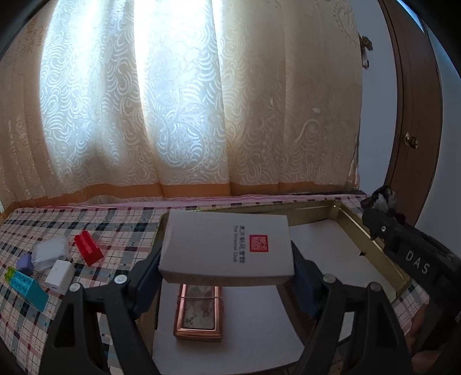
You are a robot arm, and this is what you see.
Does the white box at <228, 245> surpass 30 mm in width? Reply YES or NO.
YES.
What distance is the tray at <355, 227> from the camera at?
219 mm.
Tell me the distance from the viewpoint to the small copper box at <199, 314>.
132 mm.
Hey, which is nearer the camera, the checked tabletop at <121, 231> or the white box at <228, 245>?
The white box.
